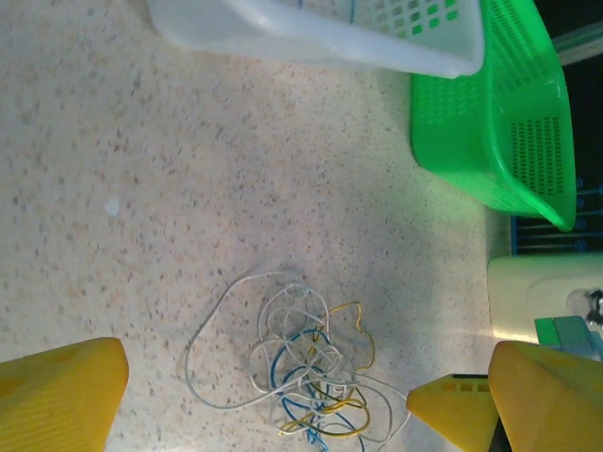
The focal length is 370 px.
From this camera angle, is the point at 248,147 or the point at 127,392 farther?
the point at 248,147

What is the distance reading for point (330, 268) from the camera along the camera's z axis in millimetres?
300

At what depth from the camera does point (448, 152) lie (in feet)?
1.21

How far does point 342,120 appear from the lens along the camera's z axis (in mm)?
327

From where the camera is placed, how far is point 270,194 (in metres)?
0.26

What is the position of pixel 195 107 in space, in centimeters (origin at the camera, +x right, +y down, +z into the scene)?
(-6.5, -7.3, 22.6)

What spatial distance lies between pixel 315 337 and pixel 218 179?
0.14 metres

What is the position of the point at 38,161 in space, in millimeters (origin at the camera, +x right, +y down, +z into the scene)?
(-121, -29, 167)

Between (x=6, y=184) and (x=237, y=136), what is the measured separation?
13.0 centimetres

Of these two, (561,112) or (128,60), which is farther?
(561,112)

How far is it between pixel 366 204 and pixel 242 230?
14.2 cm

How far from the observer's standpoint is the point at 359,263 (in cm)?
32.8

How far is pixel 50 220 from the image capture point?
0.17 meters

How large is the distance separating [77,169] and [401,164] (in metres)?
0.31

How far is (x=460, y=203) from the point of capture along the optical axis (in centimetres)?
49.3

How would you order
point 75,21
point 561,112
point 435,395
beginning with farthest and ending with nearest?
point 561,112 → point 435,395 → point 75,21

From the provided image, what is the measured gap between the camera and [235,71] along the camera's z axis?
0.25m
